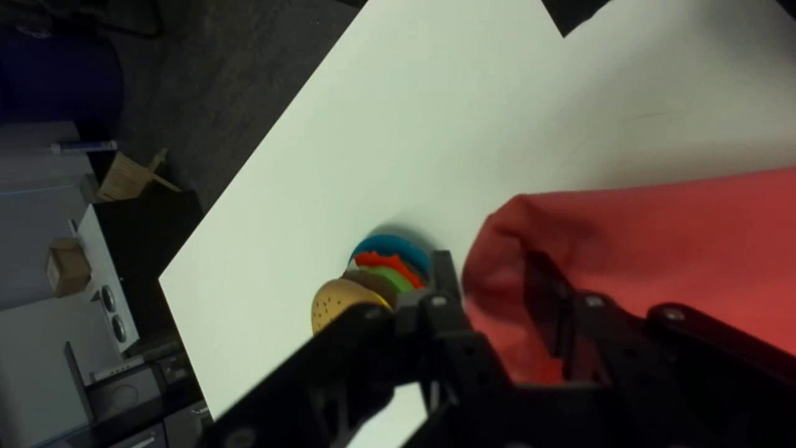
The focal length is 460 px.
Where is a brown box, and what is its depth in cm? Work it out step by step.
Location: (67, 266)
Opposite edges: (57, 238), (75, 292)
Apparent size = √((75 - 57)² + (292 - 238)²) = 57 px
Real size ≈ 29.2 cm
Depth = focal length × real size / apparent size = 460 × 29.2 / 57 = 235.6 cm
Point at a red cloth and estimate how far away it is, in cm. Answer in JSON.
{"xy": [686, 243], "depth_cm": 17.4}
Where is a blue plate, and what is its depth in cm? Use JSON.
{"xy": [388, 244], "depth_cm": 30.5}
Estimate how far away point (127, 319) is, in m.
2.05
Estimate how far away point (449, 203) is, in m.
0.29
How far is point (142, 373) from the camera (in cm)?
242.7
